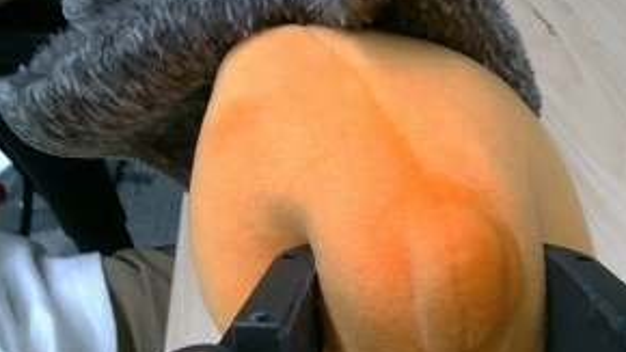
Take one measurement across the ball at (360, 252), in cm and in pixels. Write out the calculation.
Real span ≈ 7.7 cm
Edges: (191, 231), (542, 275)
Span in the image = sqrt((542 - 191)^2 + (275 - 231)^2) = 354 px
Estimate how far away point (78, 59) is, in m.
0.130
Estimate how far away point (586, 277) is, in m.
0.083
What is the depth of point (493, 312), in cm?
8.2
